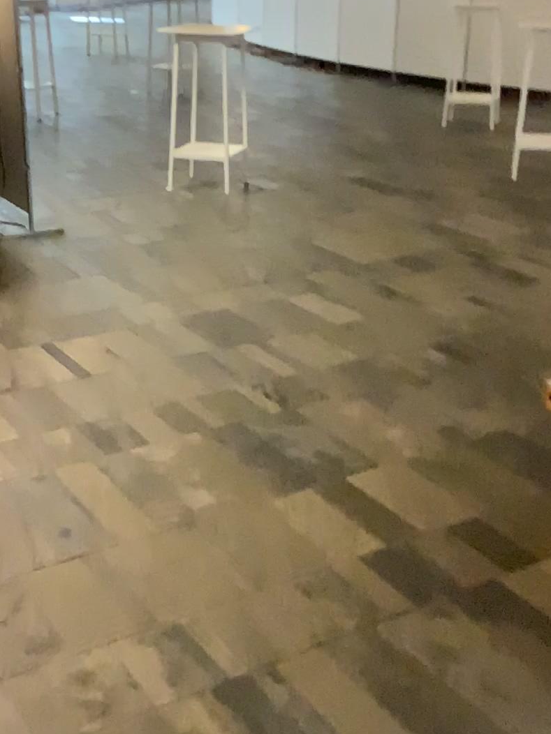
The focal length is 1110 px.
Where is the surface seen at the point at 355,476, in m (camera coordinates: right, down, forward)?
(0.29, 0.40, 4.07)

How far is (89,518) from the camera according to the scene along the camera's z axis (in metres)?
3.75

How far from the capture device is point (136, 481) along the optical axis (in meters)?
3.99

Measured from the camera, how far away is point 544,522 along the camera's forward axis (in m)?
3.77

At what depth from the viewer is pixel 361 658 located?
307 centimetres

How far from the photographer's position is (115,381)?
4.83 meters

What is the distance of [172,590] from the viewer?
3362 millimetres

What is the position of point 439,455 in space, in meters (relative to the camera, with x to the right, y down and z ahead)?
(0.62, 0.33, 4.24)

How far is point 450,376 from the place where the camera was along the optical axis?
4.93 meters

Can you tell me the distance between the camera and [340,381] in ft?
16.0

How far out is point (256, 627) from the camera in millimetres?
3198
